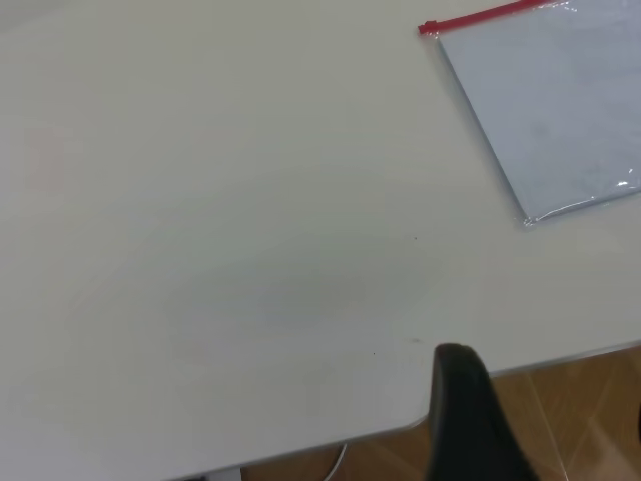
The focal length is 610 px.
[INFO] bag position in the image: (551, 111)
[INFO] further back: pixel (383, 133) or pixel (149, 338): pixel (383, 133)
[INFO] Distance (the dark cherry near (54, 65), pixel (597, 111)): can't see any dark cherry
